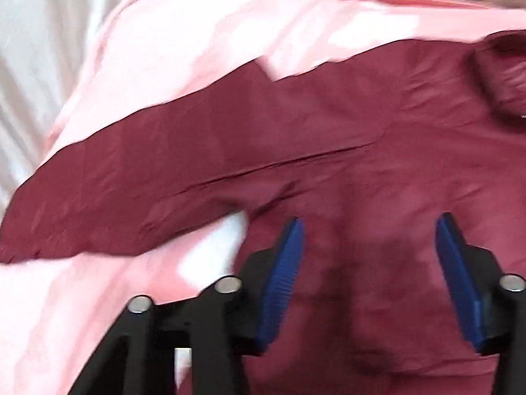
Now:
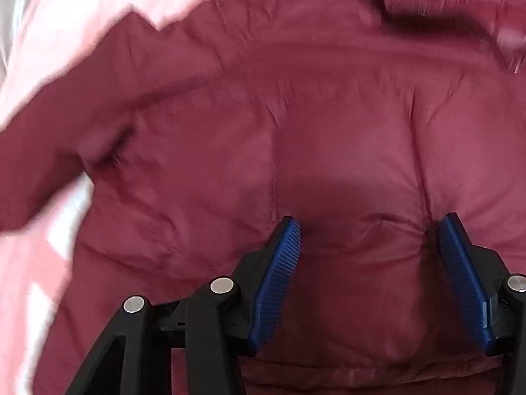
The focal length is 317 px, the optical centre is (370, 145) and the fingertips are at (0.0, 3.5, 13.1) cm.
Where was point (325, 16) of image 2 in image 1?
[445, 101]
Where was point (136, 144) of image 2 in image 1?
[300, 201]
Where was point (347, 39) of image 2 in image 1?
[463, 125]
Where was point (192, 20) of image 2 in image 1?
[323, 83]
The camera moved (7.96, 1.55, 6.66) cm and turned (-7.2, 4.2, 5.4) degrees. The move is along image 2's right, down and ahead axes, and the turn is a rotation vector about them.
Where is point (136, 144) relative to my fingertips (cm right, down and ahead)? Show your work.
In image 1: (300, 201)
Lens distortion: too large to triangulate
Estimated depth ≈ 15.7 cm
Right of the camera ≈ -14.6 cm
Down from the camera ≈ 0.0 cm
From the fingertips = (right, down, depth) − fingertips = (-14.6, 0.0, 15.7) − (0.0, 3.5, 13.1) = (-14.6, -3.5, 2.6) cm
Between the fingers? no
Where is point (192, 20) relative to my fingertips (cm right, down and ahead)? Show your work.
In image 1: (323, 83)
Lens distortion: too large to triangulate
Estimated depth ≈ 23.1 cm
Right of the camera ≈ -15.7 cm
Down from the camera ≈ -11.0 cm
From the fingertips = (right, down, depth) − fingertips = (-15.7, -11.0, 23.1) − (0.0, 3.5, 13.1) = (-15.7, -14.5, 10.0) cm
Between the fingers? no
